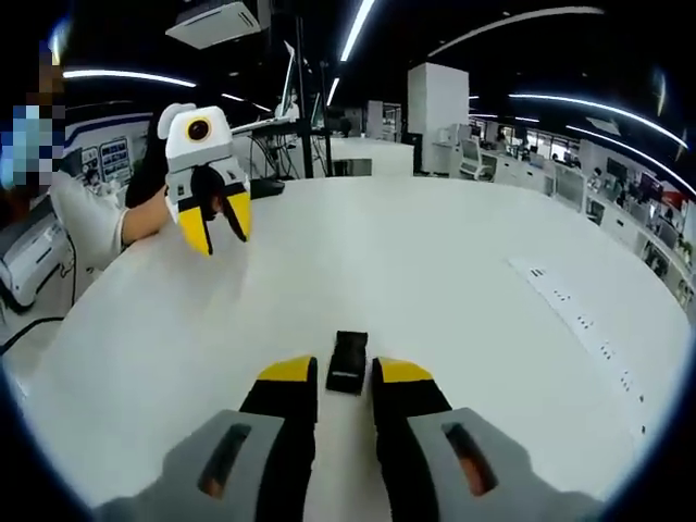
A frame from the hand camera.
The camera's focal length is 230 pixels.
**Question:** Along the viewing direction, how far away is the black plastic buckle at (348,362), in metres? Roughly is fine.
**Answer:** 0.12 m

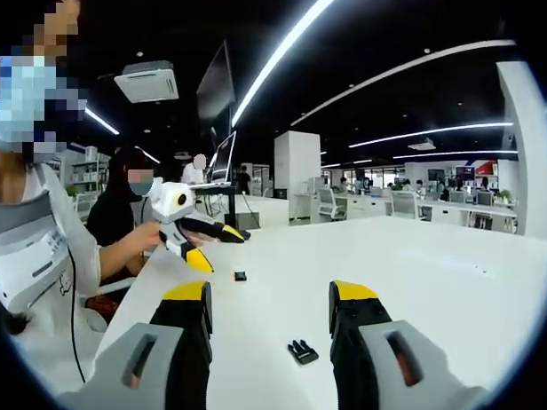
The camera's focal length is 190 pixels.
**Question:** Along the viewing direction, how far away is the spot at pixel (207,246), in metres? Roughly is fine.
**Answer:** 0.52 m

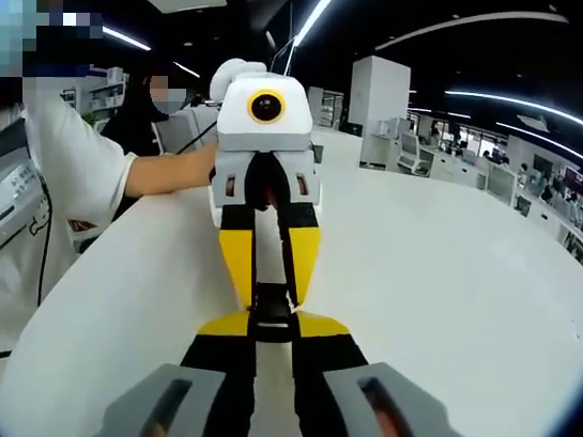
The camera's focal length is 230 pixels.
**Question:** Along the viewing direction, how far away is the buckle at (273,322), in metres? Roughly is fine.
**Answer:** 0.12 m

